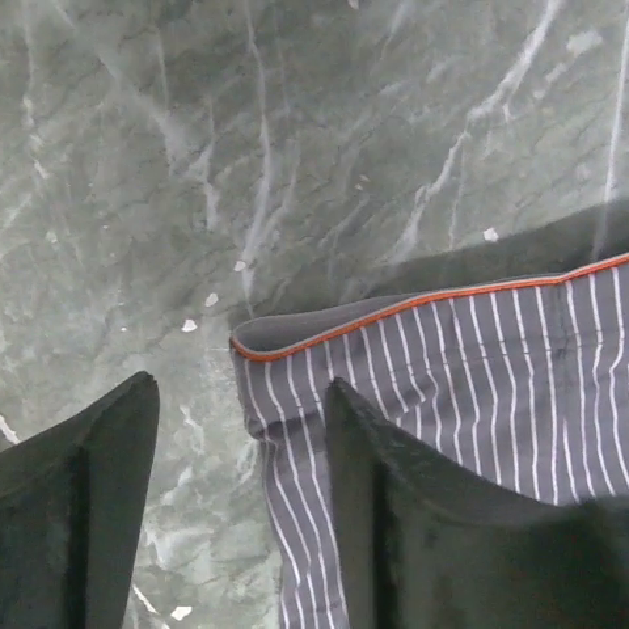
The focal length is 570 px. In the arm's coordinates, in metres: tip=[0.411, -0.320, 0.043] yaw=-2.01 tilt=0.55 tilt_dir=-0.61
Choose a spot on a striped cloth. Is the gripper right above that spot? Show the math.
Striped cloth: at (613, 379)
Where the gripper would land: (235, 351)
Offset right in the picture ≈ 0.129 m
Offset up in the picture ≈ -0.017 m
Picture right, in the arm's axes = (cos(yaw), sin(yaw)) = (cos(-2.01), sin(-2.01)) = (-0.425, -0.905)
Picture up, in the arm's axes = (-sin(yaw), cos(yaw)) = (0.905, -0.425)
Move = offset right · picture right + offset up · picture up = 0.129 · (-0.425, -0.905) + (-0.017) · (0.905, -0.425) = (-0.070, -0.110) m
New position = tip + move = (0.411, -0.320) + (-0.070, -0.110) = (0.341, -0.430) m
Distance to move = √((-0.070)² + (-0.110)²) = 0.130 m
Lined up (within 0.02 m)? 0.130 ≥ 0.02, so no
